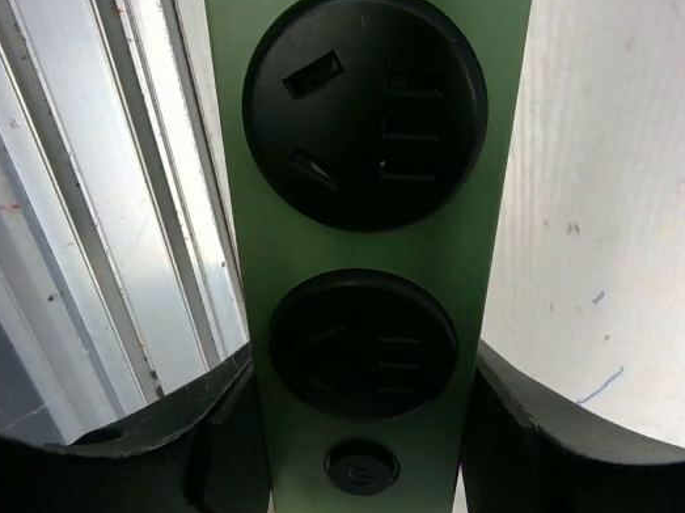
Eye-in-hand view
How far off is the surface at (x=476, y=265) from the surface at (x=356, y=266)? Answer in a sentence.
Going straight from the surface at (x=356, y=266) to the surface at (x=476, y=265) covers 0.8 in.
From this vantage point, how far off is the surface at (x=476, y=265)? Answer in a sentence.
From the viewpoint of this photo, the surface at (x=476, y=265) is 3.6 in away.
Could you check which is nearer to the camera, the surface at (x=129, y=230) or the surface at (x=303, y=59)? Answer in a sentence.
Looking at the surface at (x=129, y=230) and the surface at (x=303, y=59), what sits nearer the lens is the surface at (x=303, y=59).
Between the surface at (x=528, y=118) and the surface at (x=356, y=266), which is further from where the shot was taken? Answer in a sentence.
Measured from the camera, the farther of the surface at (x=356, y=266) and the surface at (x=528, y=118) is the surface at (x=528, y=118).
